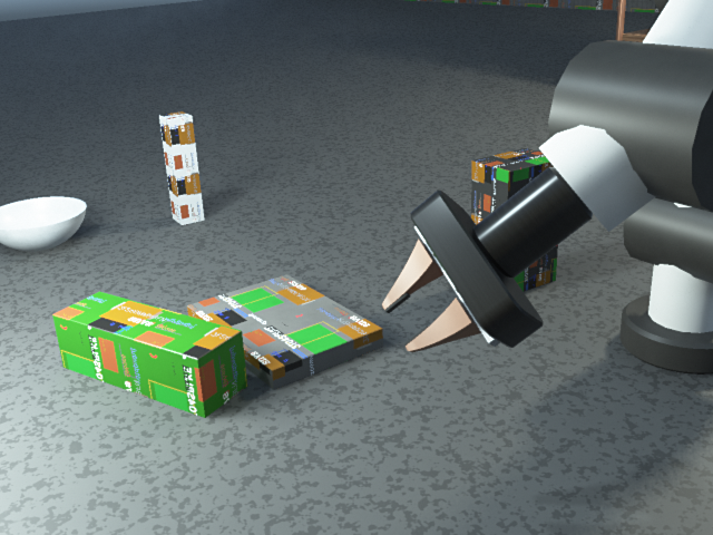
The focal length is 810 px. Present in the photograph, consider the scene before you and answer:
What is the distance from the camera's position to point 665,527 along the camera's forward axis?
62.0cm

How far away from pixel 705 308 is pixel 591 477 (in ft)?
0.817

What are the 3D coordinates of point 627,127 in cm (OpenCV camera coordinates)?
(16.8, -8.7, 50.4)

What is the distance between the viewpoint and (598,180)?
518mm

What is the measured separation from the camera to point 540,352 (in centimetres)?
87.4

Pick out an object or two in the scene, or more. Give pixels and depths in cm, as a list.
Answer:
- box (290, 329): 89.4 cm
- bowl (35, 217): 129.2 cm

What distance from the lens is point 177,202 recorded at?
50.76 inches

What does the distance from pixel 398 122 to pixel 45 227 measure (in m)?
0.976

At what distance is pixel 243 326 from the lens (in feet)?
2.973

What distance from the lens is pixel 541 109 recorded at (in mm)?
1974

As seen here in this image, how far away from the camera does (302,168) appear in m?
1.579

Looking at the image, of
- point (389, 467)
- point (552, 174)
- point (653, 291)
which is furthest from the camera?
point (653, 291)

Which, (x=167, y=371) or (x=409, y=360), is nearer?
(x=167, y=371)

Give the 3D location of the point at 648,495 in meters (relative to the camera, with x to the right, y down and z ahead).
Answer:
(0.235, 0.183, 0.654)

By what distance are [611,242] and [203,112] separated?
1291 millimetres

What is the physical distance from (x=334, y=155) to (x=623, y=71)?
1172mm

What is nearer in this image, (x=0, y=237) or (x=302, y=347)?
(x=302, y=347)

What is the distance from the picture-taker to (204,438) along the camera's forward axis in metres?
0.748
